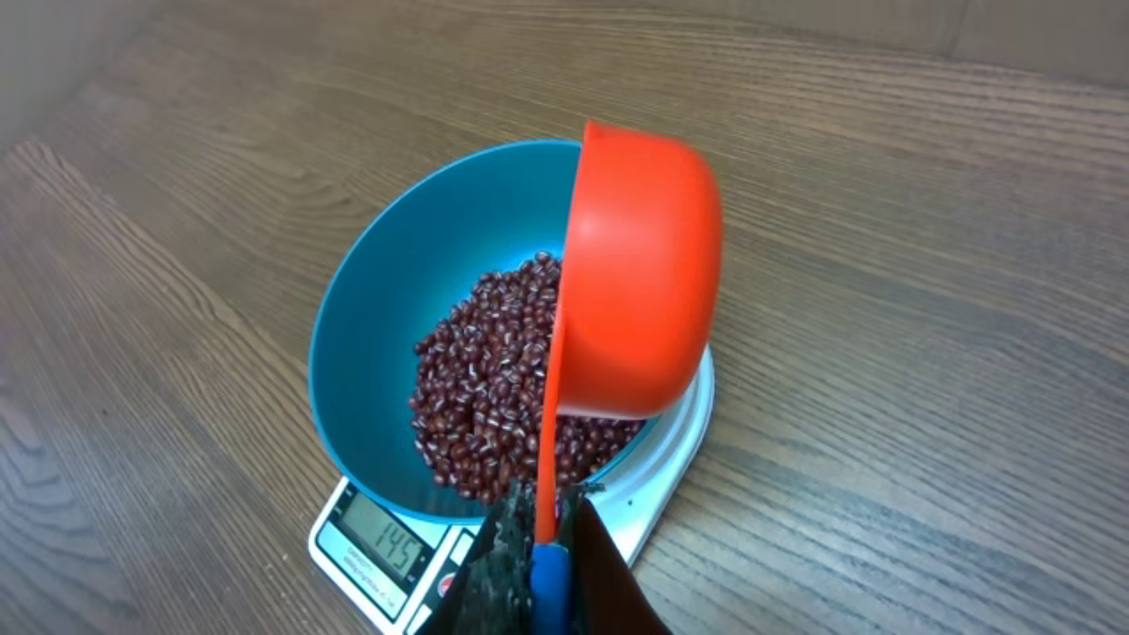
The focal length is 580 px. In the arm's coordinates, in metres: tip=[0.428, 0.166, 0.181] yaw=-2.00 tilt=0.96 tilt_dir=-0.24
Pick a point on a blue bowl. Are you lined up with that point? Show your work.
Blue bowl: pixel (480, 214)
Where the gripper would land if lowered vertically: (674, 591)
Error right in the picture ≈ -0.074 m
Error up in the picture ≈ 0.169 m
Picture right, in the arm's axes = (cos(yaw), sin(yaw)) = (cos(-2.00), sin(-2.00)) = (-0.416, -0.909)
Picture up, in the arm's axes = (-sin(yaw), cos(yaw)) = (0.909, -0.416)
Move = error right × picture right + error up × picture up = -0.074 × (-0.416, -0.909) + 0.169 × (0.909, -0.416) = (0.184, -0.003) m
Target = tip + move = (0.428, 0.166) + (0.184, -0.003) = (0.612, 0.163) m
Length of the move = √(0.184² + (-0.003)²) = 0.184 m
Lined up (within 0.02 m)? 0.184 ≥ 0.02, so no
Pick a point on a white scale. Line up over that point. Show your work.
White scale: pixel (390, 556)
Where the gripper would land if lowered vertically: (674, 591)
Error right in the picture ≈ -0.136 m
Error up in the picture ≈ 0.017 m
Picture right, in the arm's axes = (cos(yaw), sin(yaw)) = (cos(-2.00), sin(-2.00)) = (-0.416, -0.909)
Picture up, in the arm's axes = (-sin(yaw), cos(yaw)) = (0.909, -0.416)
Move = error right × picture right + error up × picture up = -0.136 × (-0.416, -0.909) + 0.017 × (0.909, -0.416) = (0.072, 0.117) m
Target = tip + move = (0.428, 0.166) + (0.072, 0.117) = (0.500, 0.283) m
Length of the move = √(0.072² + 0.117²) = 0.137 m
Lined up already (within 0.02 m)? 0.137 ≥ 0.02, so no
